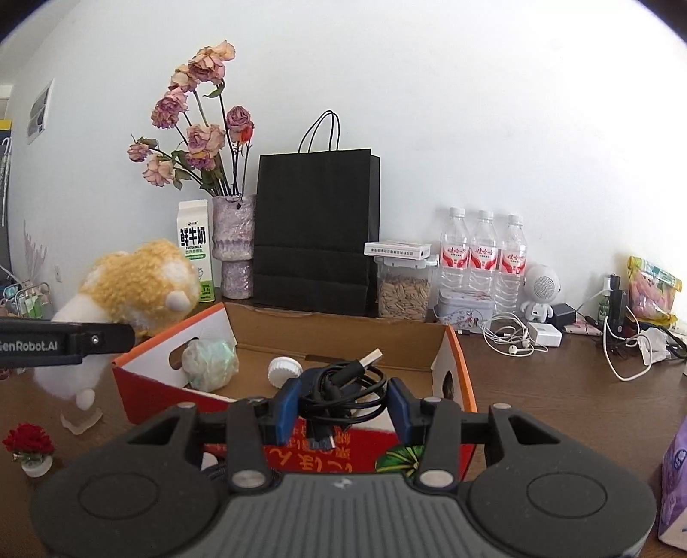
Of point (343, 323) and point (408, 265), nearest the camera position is point (343, 323).
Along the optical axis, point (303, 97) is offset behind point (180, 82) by 16.3 cm.
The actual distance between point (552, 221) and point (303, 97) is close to 63.7 cm.
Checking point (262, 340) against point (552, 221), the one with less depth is point (262, 340).
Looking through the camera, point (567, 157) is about 51.3 cm away.
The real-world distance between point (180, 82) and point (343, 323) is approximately 59.9 cm.
